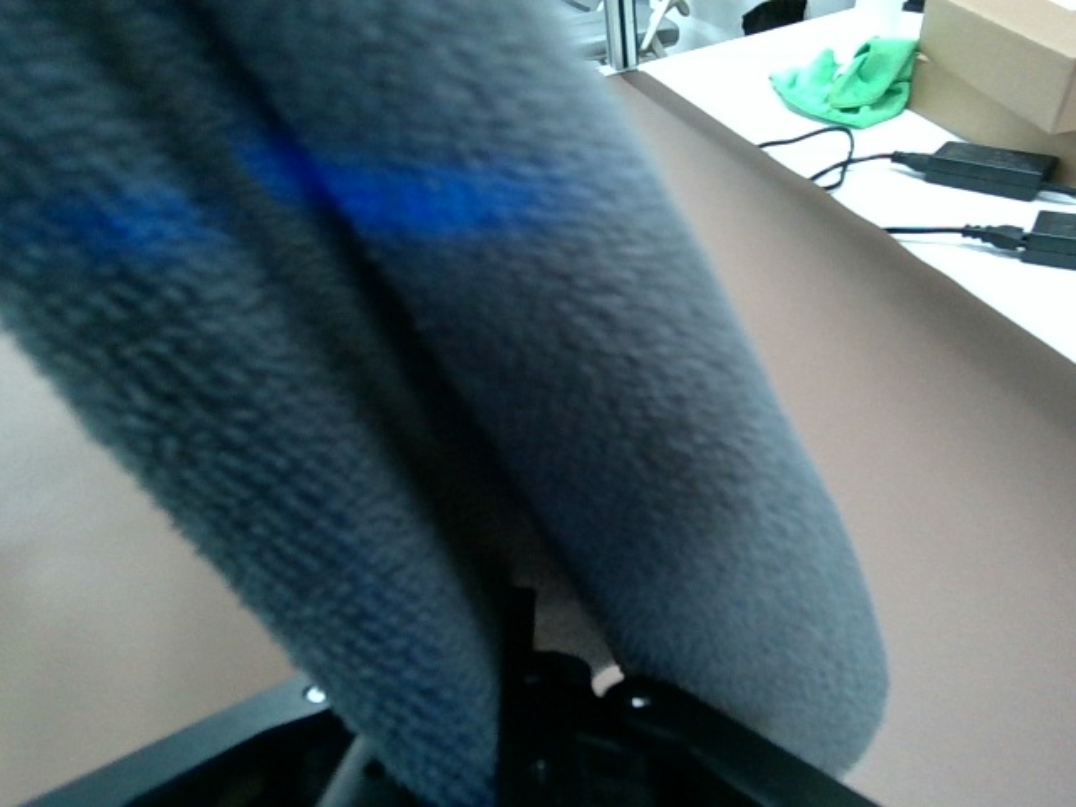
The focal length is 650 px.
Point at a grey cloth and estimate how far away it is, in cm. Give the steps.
Pixel: (323, 268)
Edges: (176, 524), (690, 237)
Apparent span = √((690 - 176)² + (524 - 237)²) = 589 px
Real span ≈ 6.9 cm
Depth = focal length × real span / apparent span = 650 × 6.9 / 589 = 7.6 cm
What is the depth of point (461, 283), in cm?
8.0
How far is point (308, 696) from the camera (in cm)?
10.9
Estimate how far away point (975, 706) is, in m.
0.325
